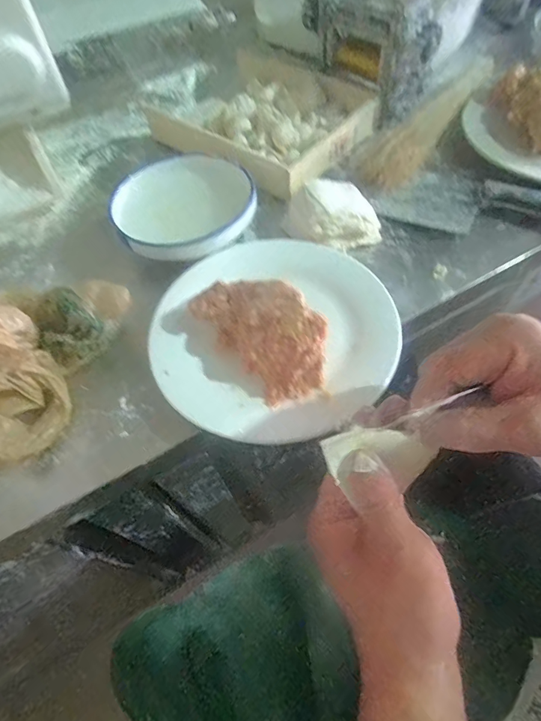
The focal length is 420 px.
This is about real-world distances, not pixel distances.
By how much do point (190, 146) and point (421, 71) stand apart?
30.1cm

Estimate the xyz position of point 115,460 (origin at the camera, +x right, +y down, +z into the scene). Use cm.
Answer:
(-12.9, 8.3, 35.1)

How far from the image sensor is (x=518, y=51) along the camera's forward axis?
0.65 m

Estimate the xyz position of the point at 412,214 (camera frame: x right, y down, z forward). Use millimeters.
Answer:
(162, -166, 481)

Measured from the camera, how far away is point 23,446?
0.34 m

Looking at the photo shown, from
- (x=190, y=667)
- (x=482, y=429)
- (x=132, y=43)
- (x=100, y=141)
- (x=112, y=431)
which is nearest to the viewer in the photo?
(x=482, y=429)

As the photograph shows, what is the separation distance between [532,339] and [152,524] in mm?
447

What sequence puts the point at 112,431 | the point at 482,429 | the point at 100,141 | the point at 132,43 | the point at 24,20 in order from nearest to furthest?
the point at 482,429
the point at 112,431
the point at 24,20
the point at 132,43
the point at 100,141

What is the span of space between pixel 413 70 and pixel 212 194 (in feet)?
0.95

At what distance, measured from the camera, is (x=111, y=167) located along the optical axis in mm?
584

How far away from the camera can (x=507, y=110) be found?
0.54 m

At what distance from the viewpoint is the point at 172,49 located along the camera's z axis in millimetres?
582

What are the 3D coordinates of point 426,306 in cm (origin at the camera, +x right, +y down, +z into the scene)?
(15.5, -5.4, 42.0)

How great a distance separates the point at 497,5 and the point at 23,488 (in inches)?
37.27

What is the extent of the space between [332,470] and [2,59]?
527 mm

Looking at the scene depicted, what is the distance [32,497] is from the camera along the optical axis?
0.34 metres

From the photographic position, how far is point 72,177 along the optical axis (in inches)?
22.61

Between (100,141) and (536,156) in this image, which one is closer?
(536,156)

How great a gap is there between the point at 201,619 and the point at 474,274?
52.5 centimetres

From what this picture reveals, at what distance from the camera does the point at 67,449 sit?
1.180 feet

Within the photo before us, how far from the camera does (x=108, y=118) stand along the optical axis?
64.3 centimetres

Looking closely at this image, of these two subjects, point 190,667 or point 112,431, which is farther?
point 190,667

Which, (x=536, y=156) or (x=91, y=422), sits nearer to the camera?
(x=91, y=422)
